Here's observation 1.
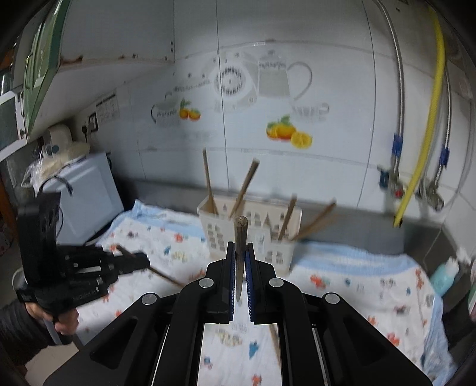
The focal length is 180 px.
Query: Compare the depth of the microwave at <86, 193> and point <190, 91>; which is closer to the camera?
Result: Point <190, 91>
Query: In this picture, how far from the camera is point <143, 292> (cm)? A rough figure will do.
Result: 34 cm
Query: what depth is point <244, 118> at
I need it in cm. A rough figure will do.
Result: 37 cm
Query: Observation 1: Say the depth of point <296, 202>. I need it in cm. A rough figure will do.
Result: 42 cm
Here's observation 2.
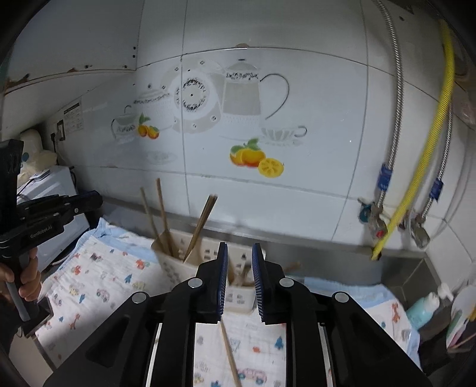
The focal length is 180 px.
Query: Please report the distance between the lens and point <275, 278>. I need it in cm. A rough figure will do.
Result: 9 cm
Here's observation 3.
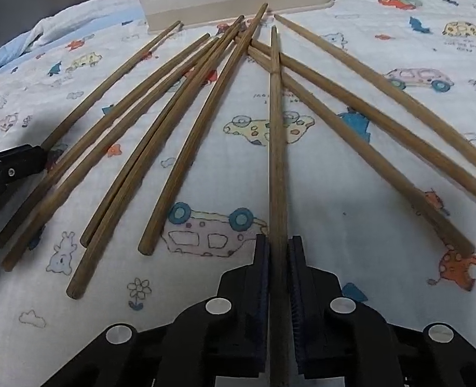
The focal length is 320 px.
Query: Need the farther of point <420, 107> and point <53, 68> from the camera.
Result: Point <53, 68>
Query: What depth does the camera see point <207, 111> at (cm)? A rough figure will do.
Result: 19 cm
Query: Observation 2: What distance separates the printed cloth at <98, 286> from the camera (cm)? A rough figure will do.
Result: 33 cm
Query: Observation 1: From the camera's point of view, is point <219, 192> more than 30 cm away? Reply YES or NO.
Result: YES
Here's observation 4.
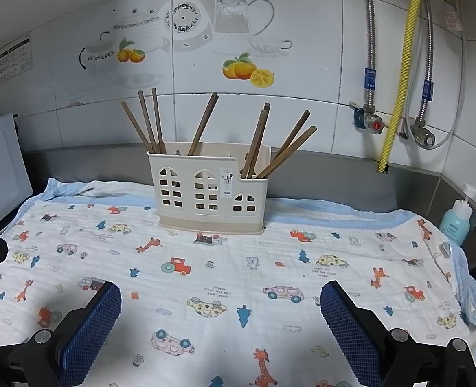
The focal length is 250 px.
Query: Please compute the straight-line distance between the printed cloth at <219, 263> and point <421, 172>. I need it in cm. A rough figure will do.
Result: 50 cm
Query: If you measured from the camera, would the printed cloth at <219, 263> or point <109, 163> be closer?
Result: The printed cloth at <219, 263>
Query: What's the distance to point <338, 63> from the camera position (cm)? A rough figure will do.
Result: 42 cm
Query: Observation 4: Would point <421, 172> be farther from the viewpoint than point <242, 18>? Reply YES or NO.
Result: YES
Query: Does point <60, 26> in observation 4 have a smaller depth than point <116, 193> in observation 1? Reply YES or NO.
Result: YES
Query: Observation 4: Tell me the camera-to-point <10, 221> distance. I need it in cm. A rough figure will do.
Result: 43 cm
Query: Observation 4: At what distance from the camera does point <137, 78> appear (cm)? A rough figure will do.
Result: 46 cm
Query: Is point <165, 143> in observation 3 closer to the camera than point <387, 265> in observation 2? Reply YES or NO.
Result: YES
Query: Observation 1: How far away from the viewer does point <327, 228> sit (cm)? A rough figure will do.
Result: 40 cm
